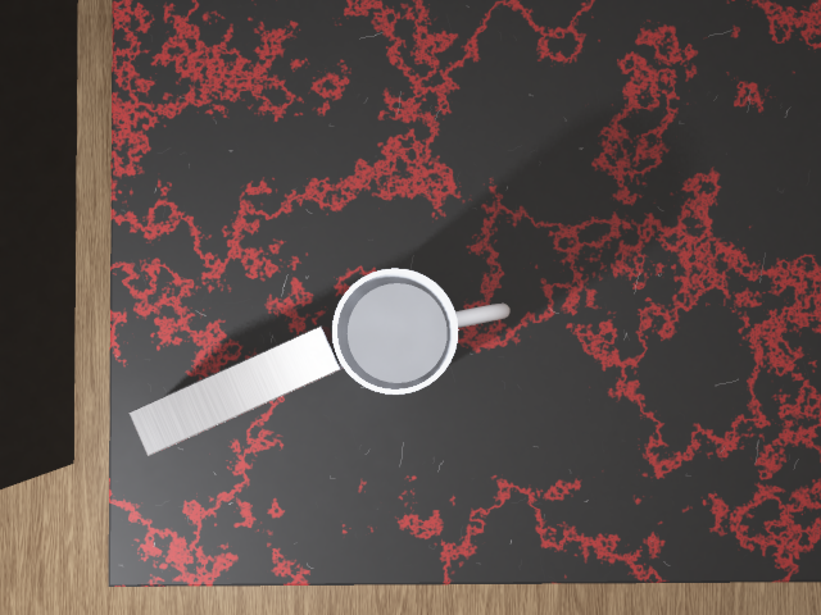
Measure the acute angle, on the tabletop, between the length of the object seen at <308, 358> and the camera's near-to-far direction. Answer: 65 degrees.
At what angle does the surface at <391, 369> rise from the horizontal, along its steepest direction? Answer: 0 degrees.
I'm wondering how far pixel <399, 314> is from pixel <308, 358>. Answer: 3.3 in.
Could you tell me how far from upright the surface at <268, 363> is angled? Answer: 90 degrees.
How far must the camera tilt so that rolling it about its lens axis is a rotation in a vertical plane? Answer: 88 degrees.
